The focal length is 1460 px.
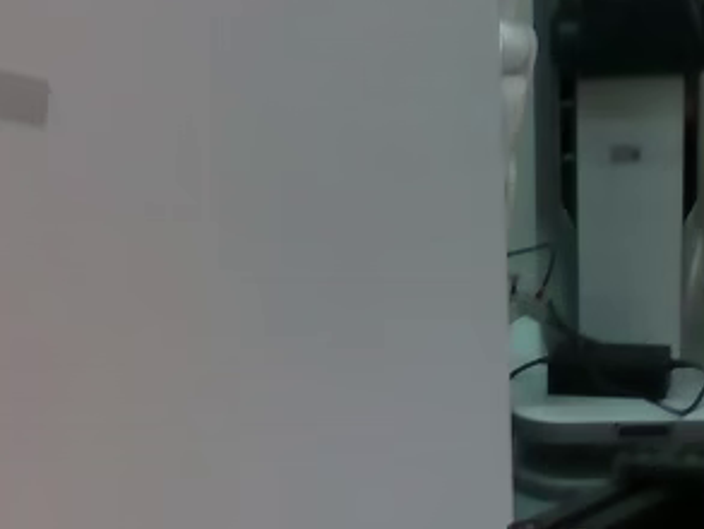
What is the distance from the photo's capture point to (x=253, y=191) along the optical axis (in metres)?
0.619

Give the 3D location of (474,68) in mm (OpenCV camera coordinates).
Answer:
(50, -80, 599)

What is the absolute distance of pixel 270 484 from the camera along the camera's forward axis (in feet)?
2.133

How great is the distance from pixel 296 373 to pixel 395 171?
3.90 inches

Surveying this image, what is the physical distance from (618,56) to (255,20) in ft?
5.449

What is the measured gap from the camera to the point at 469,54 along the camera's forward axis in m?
0.598

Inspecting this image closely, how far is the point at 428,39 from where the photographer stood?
1.962ft

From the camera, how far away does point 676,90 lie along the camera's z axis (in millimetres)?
2255

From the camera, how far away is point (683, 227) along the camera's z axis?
2350 mm

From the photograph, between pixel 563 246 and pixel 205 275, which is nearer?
pixel 205 275

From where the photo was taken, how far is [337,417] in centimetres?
64.0

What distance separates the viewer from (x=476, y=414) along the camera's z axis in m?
0.635

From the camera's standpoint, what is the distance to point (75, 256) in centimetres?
63.2

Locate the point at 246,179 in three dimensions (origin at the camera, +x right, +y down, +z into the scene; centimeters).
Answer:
(-4.4, -3.6, 61.8)

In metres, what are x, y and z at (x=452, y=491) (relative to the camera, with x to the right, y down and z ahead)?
(0.045, 0.101, 0.644)

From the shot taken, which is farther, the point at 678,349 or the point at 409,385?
the point at 678,349

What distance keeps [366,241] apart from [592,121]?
1.750 metres

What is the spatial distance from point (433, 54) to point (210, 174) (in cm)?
10.6

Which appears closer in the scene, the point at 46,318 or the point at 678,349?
the point at 46,318

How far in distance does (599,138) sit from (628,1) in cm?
26.7

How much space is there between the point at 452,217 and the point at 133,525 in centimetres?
20.0
